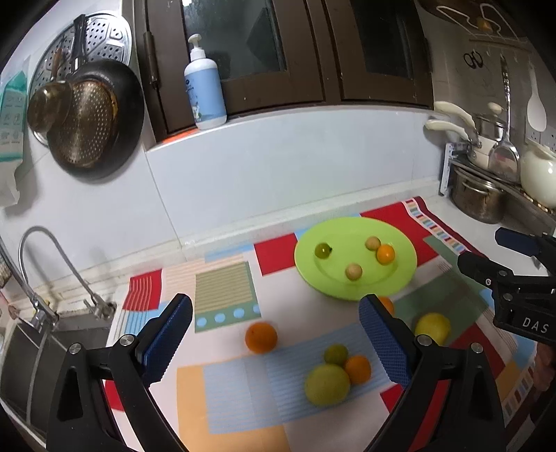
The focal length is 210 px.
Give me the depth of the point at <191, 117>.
approximately 34.6 cm
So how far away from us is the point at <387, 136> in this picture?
approximately 39.3 cm
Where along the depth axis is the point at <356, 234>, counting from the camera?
approximately 40.4 cm
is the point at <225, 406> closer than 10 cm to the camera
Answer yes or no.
no
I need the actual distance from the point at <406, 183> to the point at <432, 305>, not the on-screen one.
approximately 35.0 cm
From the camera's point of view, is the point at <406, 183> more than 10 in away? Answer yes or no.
yes
